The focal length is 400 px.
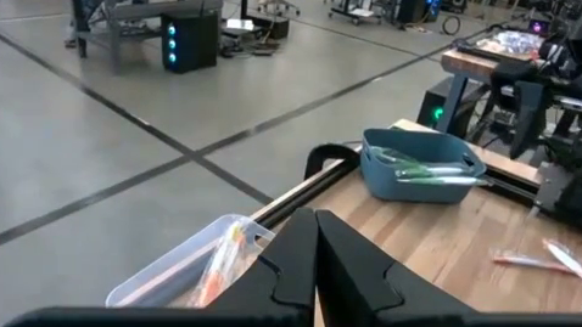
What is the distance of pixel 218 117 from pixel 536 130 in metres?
2.649

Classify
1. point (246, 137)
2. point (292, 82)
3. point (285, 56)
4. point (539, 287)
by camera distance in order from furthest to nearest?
point (285, 56) > point (292, 82) > point (246, 137) > point (539, 287)

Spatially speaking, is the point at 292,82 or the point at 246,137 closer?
the point at 246,137

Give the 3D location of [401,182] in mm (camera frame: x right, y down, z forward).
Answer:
(188, 33, 679)

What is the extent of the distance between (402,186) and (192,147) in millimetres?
1979

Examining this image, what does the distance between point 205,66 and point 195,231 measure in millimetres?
2333

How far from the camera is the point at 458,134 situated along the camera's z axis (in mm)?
2252

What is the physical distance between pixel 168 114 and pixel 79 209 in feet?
3.828

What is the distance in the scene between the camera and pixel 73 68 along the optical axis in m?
3.357

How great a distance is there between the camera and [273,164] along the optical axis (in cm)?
242.6

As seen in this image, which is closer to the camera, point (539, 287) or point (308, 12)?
point (539, 287)

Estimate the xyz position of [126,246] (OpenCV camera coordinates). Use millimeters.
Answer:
(-717, 359, 1680)

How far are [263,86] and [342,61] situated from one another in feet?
4.416

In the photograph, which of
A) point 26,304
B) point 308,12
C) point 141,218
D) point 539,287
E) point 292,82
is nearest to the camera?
point 539,287

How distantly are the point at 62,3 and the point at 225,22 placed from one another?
2440 millimetres

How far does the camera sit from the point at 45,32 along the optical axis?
13.459 feet

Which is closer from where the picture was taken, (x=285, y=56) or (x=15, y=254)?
(x=15, y=254)

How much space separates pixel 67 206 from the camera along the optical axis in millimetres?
1855

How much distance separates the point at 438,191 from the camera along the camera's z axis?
694 mm

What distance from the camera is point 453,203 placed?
2.353 ft

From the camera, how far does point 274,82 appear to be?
365.8 cm

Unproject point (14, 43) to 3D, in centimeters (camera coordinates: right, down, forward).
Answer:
(-268.6, -116.9, 370.1)

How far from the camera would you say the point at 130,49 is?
153.55 inches
